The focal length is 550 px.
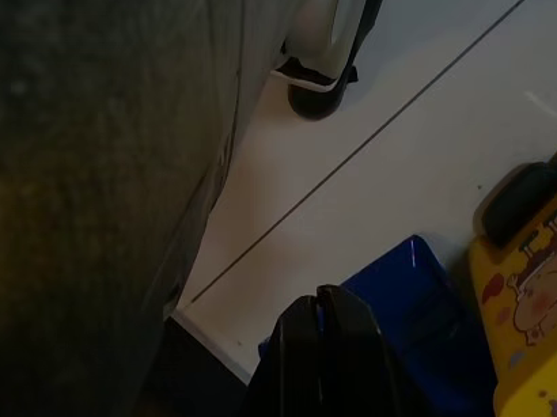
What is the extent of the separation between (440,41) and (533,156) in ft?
0.534

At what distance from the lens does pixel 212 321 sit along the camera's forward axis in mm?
742

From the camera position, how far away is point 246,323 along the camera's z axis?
2.412 ft

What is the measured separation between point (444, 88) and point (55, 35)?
0.549 m

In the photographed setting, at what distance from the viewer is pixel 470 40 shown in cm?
57.0

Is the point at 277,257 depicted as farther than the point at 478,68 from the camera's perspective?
Yes

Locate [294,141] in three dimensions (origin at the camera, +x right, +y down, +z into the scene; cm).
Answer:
(1.8, -7.7, 63.9)

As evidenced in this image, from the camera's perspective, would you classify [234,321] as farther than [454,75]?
Yes

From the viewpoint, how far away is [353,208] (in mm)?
655

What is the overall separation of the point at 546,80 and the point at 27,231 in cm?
59.2

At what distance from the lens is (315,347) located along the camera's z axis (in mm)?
88

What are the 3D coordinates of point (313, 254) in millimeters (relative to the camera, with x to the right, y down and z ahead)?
(43, 57, 686)

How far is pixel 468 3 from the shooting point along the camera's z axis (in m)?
0.559

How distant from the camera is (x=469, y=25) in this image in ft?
1.855

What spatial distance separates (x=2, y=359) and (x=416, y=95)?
565mm

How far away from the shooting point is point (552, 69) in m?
0.569
